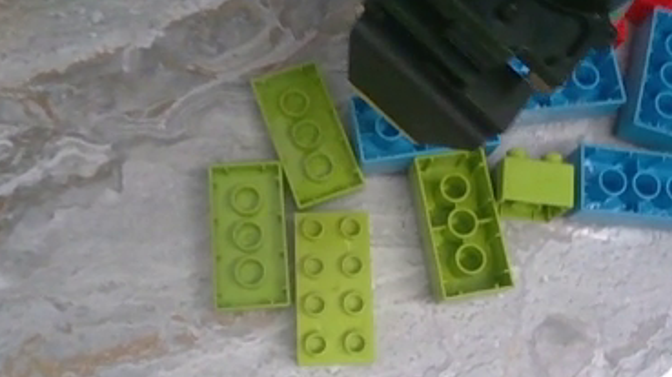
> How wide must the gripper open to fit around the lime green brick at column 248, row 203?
3 centimetres.
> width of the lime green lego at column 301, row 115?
3 centimetres.
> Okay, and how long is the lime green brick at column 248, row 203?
6 centimetres.
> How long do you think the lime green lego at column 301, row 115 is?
6 centimetres.
